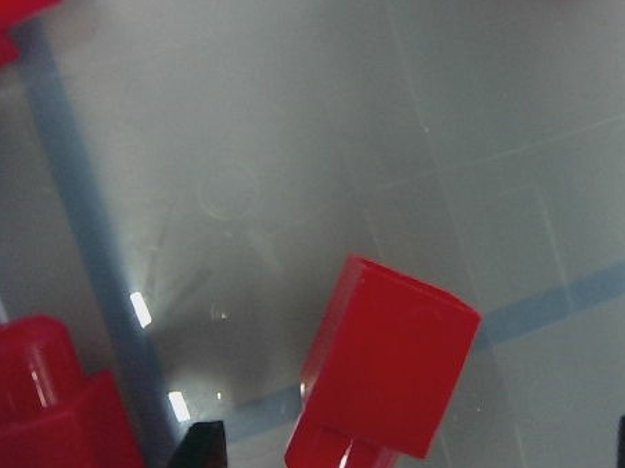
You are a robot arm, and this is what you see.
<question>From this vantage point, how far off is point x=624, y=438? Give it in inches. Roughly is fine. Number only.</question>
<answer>5</answer>
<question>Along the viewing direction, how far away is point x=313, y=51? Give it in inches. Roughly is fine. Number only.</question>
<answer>7</answer>
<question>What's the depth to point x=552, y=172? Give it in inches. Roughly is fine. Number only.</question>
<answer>7</answer>
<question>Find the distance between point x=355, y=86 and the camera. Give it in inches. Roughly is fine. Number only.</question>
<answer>7</answer>
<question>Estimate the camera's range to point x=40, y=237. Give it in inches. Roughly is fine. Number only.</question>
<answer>7</answer>
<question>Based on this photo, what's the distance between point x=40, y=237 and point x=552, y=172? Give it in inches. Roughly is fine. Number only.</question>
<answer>6</answer>
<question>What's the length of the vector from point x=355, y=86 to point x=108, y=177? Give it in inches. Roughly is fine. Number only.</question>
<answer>3</answer>
